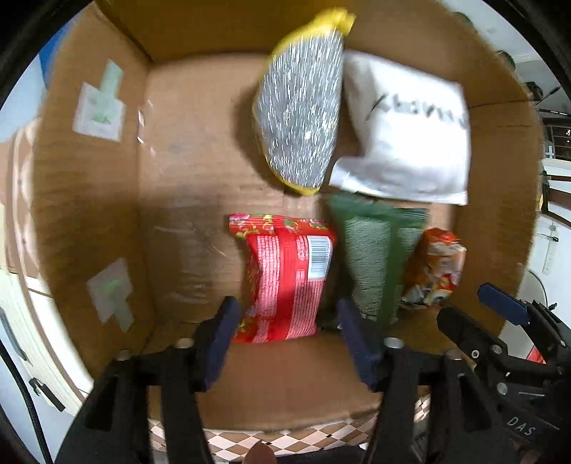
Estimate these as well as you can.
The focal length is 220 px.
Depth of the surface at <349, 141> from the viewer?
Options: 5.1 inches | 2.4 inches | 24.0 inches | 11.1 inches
5.1 inches
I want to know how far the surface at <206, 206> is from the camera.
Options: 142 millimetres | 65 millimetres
142 millimetres
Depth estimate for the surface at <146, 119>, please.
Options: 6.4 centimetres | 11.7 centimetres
11.7 centimetres
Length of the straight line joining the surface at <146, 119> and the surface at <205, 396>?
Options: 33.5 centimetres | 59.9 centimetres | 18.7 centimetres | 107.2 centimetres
18.7 centimetres
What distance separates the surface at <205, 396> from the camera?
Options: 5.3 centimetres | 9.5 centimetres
9.5 centimetres
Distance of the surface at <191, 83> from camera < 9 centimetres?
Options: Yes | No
No
